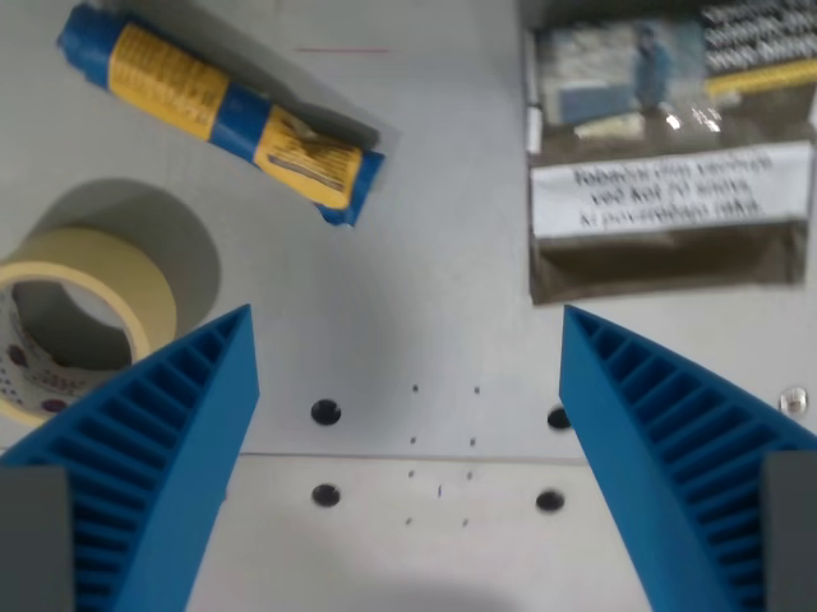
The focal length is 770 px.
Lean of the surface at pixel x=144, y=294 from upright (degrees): 1
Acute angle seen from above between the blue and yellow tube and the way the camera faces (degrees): 60
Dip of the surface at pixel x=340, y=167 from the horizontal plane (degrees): 34
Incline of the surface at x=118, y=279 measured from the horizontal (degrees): 89
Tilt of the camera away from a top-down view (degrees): 25
